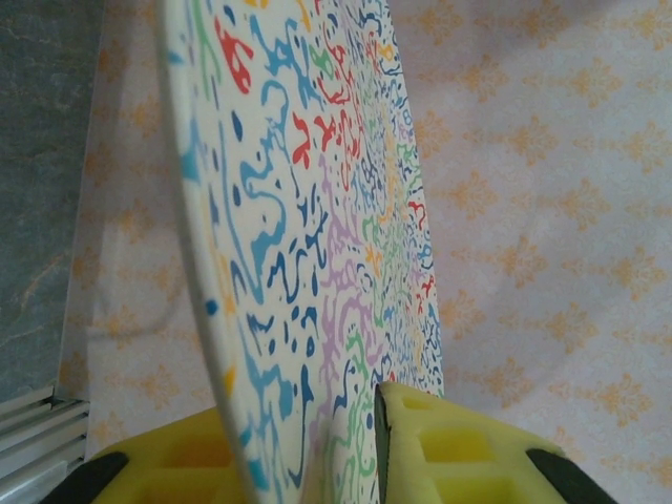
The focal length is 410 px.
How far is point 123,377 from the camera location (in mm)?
546

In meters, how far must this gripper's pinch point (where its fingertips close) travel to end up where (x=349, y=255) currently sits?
0.040

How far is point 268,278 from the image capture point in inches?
2.66

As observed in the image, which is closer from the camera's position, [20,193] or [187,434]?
[187,434]

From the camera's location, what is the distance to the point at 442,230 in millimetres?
495

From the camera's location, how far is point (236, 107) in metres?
0.064

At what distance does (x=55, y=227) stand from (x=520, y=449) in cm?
52.7

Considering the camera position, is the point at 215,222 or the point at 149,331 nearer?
the point at 215,222

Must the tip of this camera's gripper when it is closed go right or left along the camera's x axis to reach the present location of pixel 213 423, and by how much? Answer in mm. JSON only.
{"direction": "left", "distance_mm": 22}

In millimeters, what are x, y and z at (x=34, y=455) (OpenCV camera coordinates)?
(-340, 231, 469)

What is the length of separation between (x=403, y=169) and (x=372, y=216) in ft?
0.322

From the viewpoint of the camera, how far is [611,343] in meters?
0.460

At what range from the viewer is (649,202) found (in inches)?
18.05

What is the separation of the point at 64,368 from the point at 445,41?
25.78 inches

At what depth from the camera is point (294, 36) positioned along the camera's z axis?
0.310 feet

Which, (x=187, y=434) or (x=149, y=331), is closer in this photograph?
(x=187, y=434)

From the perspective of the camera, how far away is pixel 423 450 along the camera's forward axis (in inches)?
2.72

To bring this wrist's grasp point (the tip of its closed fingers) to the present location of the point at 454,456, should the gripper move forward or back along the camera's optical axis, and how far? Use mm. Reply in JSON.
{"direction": "back", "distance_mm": 22}

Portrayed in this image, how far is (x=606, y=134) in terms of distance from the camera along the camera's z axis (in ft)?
1.538

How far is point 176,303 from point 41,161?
22.2cm

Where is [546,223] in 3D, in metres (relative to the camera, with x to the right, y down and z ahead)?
(0.250, -0.035, 0.476)

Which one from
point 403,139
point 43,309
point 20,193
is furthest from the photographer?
point 43,309

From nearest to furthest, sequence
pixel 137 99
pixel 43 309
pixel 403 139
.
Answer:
pixel 403 139
pixel 43 309
pixel 137 99

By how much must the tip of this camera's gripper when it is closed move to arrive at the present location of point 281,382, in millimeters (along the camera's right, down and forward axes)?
(-9, -13, -25)

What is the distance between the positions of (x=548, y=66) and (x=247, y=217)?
542mm

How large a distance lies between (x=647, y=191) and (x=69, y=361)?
2.459 feet

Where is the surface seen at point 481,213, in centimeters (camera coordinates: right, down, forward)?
(17.8, -4.7, 48.8)
